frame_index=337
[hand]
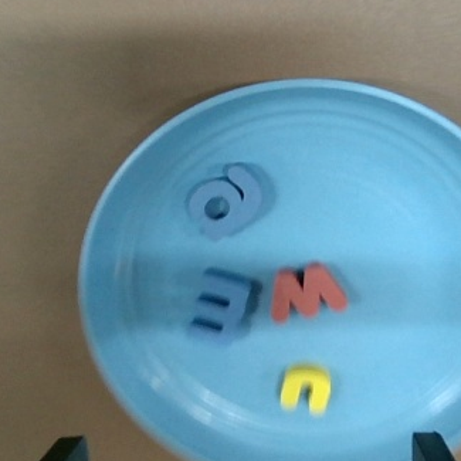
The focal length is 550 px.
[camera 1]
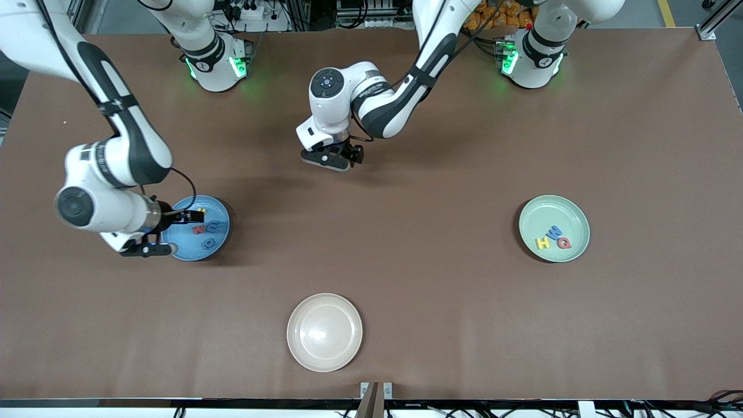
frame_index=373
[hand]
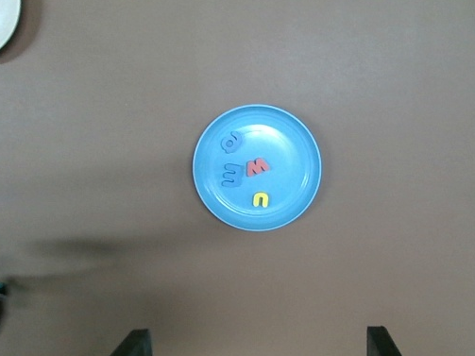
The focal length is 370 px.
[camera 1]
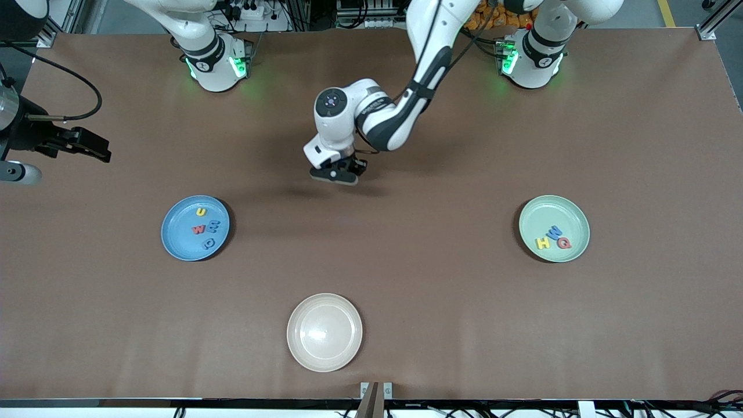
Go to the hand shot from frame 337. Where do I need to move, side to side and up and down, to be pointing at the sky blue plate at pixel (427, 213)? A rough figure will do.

3 inches right, 2 inches up

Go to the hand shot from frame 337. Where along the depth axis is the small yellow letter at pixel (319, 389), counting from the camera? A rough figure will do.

10 inches

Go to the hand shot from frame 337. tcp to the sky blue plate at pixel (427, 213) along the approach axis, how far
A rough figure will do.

3 inches

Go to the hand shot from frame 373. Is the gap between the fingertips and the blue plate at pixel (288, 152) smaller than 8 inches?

no

